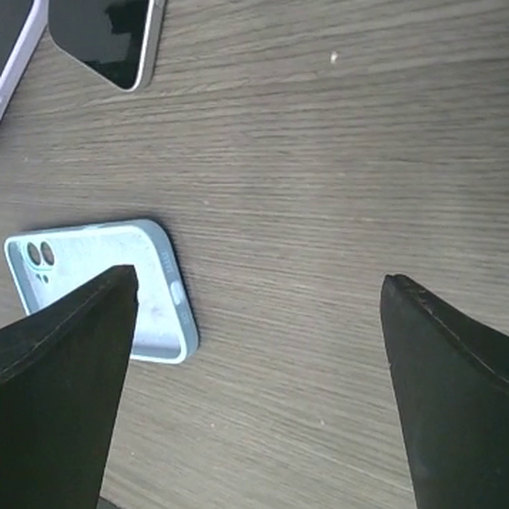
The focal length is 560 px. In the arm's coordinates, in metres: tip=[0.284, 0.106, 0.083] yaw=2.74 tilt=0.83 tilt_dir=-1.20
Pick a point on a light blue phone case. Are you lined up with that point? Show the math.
Light blue phone case: at (83, 251)
Going straight down, the gripper lands at: (377, 218)
Offset right in the picture ≈ -0.179 m
Offset up in the picture ≈ -0.055 m
Picture right, in the arm's axes = (cos(yaw), sin(yaw)) = (cos(2.74), sin(2.74)) = (-0.920, 0.391)
Picture up, in the arm's axes = (-sin(yaw), cos(yaw)) = (-0.391, -0.920)
Move = offset right × picture right + offset up × picture up = -0.179 × (-0.920, 0.391) + (-0.055) × (-0.391, -0.920) = (0.186, -0.019) m
Goal = tip + move = (0.284, 0.106) + (0.186, -0.019) = (0.470, 0.087) m
Distance to move = √(0.186² + (-0.019)²) = 0.187 m
Lined up (within 0.02 m)? 0.187 ≥ 0.02, so no
